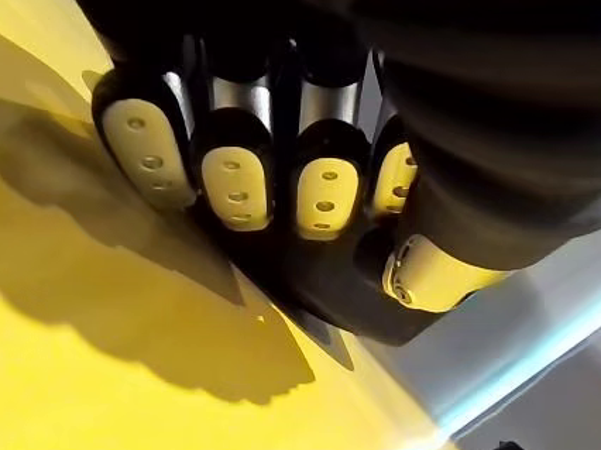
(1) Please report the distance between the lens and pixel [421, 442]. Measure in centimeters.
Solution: 18.4
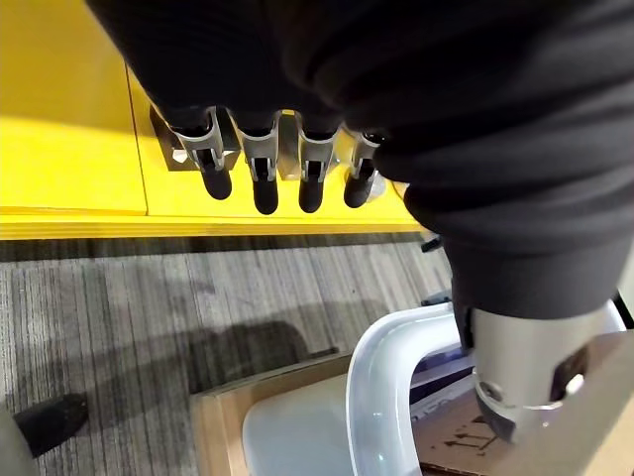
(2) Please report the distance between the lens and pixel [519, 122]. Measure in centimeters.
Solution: 4.5
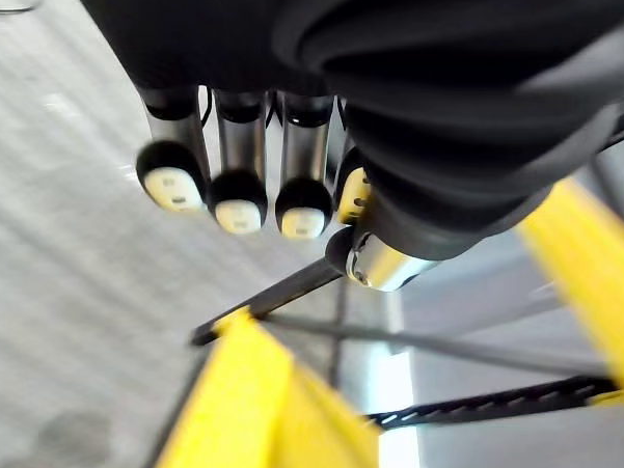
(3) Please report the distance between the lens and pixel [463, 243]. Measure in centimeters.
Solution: 7.2
